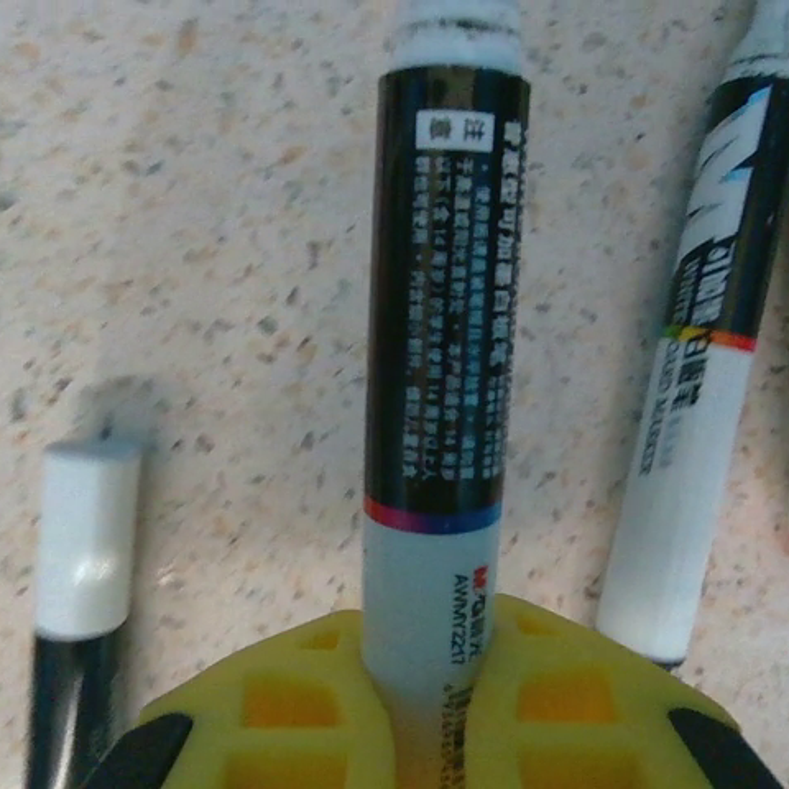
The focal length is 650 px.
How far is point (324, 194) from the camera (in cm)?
11.5
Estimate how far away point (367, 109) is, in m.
0.114
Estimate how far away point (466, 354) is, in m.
0.062
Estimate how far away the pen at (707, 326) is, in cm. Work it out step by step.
Physical size ≈ 1.5 cm
Edge pixels: (666, 317), (755, 337)
Size in pixels = √((755 − 666)² + (337 − 317)²) = 91 px
Depth = focal length × physical size ÷ size in pixels = 650 × 1.5 ÷ 91 = 10.7 cm
